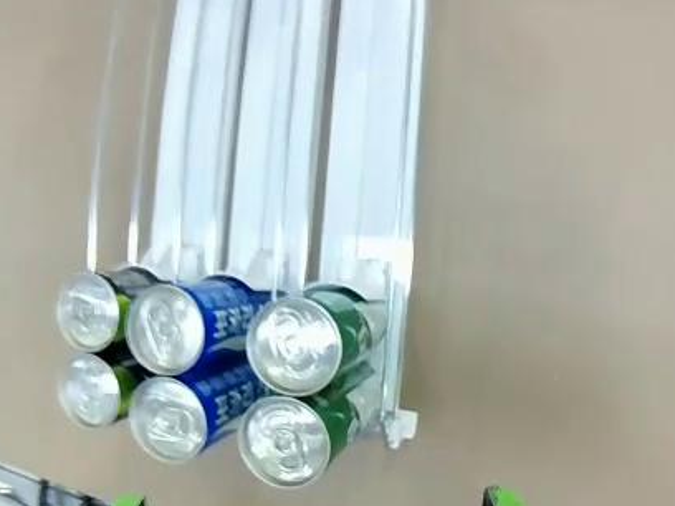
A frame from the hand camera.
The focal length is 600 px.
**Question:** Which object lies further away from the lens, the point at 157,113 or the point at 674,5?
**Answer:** The point at 157,113.

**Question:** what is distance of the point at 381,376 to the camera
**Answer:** 16.6 inches.

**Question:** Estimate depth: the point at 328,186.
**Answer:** 17.4 inches.

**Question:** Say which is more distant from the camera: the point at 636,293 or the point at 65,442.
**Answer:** The point at 65,442.

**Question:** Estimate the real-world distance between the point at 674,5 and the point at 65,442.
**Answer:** 25.7 inches.

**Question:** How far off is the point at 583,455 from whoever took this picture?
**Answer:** 15.4 inches.

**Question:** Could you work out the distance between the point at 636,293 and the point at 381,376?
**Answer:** 7.5 inches.

